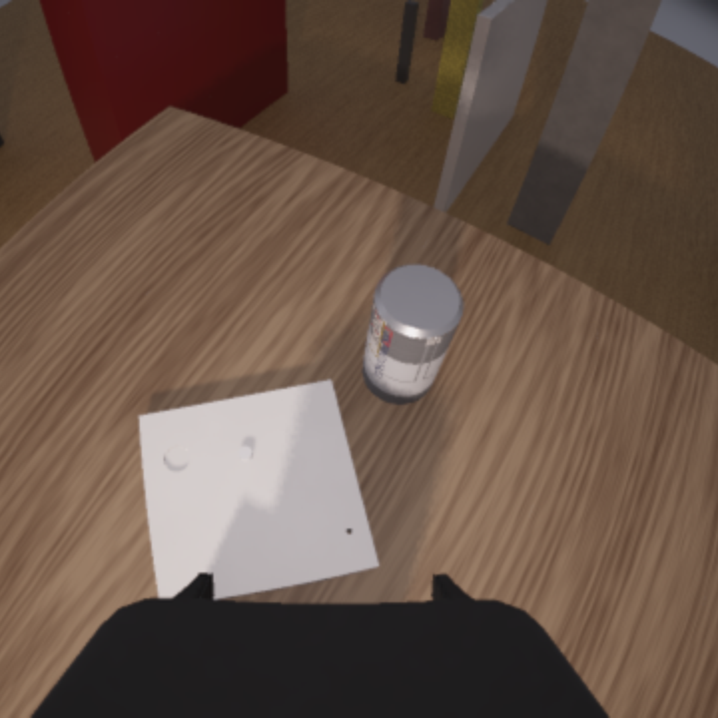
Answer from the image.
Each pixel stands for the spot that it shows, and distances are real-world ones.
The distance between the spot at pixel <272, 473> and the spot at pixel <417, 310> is 17 centimeters.
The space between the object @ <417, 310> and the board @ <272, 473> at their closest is 3 centimeters.
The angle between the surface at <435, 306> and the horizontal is 0 degrees.
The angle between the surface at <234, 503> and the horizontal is 0 degrees.
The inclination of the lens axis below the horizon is 61 degrees.
